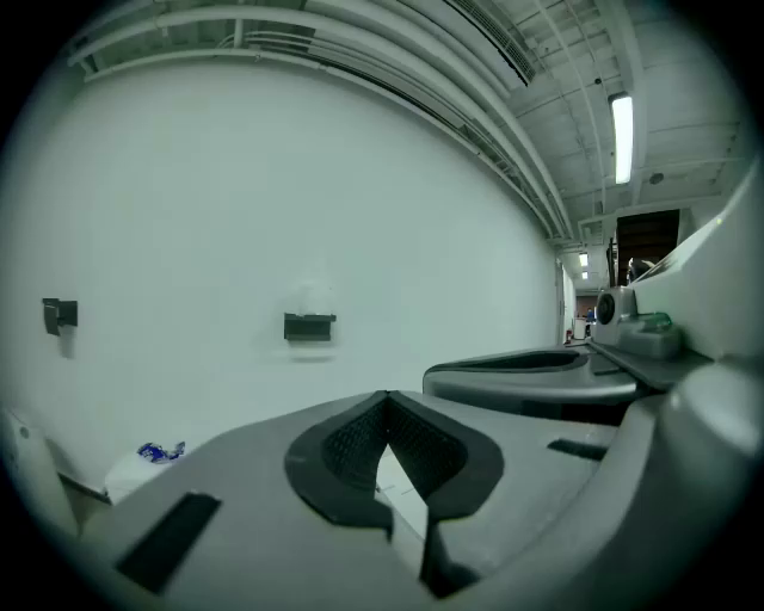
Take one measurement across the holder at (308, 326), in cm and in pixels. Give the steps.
Actual span ≈ 17.2 cm
Edge pixels: (284, 327), (330, 328)
Apparent span = √((330 - 284)² + (328 - 327)²) = 46 px
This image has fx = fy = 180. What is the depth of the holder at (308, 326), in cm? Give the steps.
Depth = focal length × actual span / apparent span = 180 × 17.2 / 46 = 67.3 cm
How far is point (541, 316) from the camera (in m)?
2.061
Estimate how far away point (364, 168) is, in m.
0.755
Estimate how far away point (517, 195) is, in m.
1.799
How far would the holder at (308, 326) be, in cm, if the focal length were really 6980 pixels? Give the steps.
Depth = focal length × actual span / apparent span = 6980 × 17.2 / 46 = 2609.9 cm
